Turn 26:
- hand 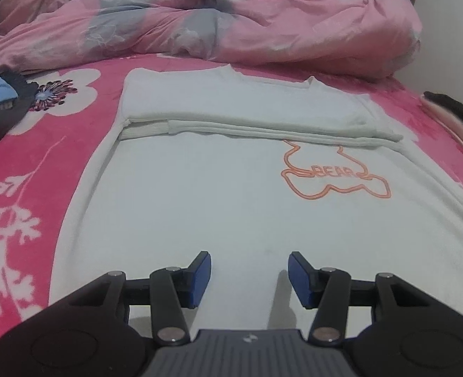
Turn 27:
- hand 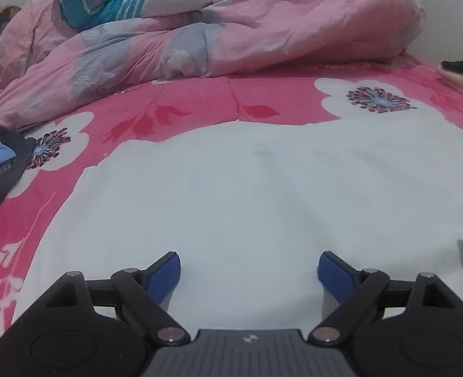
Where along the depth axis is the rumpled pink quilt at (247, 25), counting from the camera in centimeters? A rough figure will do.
55 cm.
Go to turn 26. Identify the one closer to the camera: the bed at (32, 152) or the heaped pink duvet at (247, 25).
The bed.
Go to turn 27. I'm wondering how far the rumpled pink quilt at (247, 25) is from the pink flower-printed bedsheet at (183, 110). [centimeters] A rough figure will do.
32 cm.
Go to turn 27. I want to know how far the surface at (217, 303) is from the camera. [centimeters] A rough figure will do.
14 cm.
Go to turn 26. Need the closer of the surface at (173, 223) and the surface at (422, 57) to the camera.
The surface at (173, 223).
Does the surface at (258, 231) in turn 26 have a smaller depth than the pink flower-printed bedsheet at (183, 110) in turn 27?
Yes.
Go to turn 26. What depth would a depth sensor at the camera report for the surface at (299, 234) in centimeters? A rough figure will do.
20 cm.
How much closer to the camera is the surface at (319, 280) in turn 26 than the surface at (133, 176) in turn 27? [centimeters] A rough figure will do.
15 cm.
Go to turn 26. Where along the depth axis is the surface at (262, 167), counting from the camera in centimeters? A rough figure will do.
27 cm.
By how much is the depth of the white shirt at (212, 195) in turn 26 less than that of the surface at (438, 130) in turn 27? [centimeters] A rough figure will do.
5 cm.
